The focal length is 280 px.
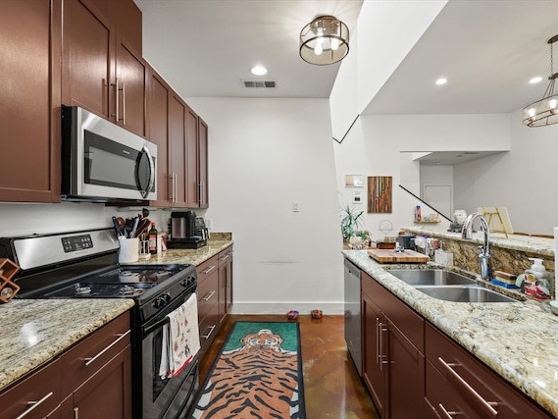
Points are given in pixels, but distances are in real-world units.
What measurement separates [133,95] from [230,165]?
1684mm

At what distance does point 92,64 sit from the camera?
1.42 m

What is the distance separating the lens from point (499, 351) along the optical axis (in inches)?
28.8

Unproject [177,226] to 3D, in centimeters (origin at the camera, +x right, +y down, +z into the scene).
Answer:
(-101, 17, 285)

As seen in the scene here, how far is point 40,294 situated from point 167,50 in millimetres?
2045

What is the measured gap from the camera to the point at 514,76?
3.54 metres

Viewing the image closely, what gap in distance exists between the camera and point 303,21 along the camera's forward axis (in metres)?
1.98

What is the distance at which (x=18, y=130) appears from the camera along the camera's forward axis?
40.2 inches

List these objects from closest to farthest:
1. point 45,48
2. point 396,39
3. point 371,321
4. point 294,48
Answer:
1. point 45,48
2. point 371,321
3. point 294,48
4. point 396,39

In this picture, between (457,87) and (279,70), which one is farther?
(457,87)

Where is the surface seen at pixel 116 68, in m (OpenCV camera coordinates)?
(-0.92, -0.80, 1.62)

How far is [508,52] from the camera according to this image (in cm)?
298

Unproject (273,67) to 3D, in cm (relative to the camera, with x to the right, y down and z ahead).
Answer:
(-5, -133, 264)

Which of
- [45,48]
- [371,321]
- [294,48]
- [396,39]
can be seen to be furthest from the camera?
[396,39]

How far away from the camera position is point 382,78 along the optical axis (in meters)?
3.74

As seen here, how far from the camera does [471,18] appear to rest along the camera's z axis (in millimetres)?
2384

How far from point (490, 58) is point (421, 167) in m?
5.00

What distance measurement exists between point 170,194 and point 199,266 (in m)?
0.66

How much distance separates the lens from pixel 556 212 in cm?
423

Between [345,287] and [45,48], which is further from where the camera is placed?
[345,287]

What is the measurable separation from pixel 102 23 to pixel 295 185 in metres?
2.34

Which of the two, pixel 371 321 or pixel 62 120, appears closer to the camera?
pixel 62 120

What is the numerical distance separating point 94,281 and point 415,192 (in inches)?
261
